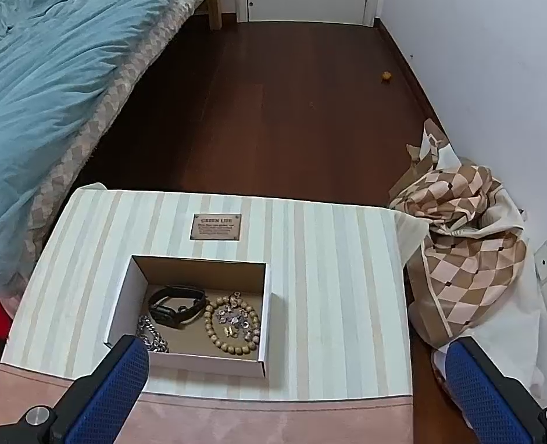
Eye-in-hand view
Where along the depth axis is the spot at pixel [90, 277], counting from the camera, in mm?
Roughly 485 mm from the viewpoint.
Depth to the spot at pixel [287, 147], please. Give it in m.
Close to 1.340 m.
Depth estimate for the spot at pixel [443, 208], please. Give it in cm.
80.7 cm from the camera.
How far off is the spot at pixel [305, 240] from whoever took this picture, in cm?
It's roughly 52.2 cm from the lens.
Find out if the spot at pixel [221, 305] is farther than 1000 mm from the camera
no
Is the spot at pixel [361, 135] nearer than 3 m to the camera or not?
yes
